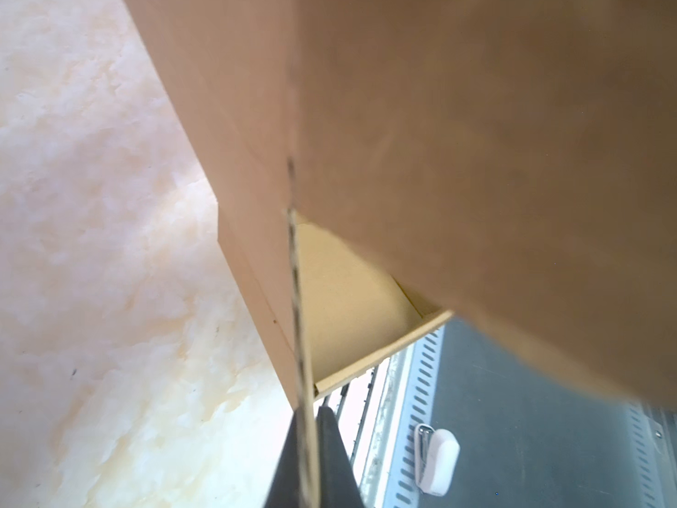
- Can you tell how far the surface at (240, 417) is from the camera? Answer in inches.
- 12.2 in
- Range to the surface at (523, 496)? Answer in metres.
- 0.403 m
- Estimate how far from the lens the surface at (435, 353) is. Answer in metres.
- 0.439 m
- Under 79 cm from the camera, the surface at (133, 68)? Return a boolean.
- true
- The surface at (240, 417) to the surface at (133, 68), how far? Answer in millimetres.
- 479 mm
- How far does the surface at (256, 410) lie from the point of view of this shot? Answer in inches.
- 12.6 in
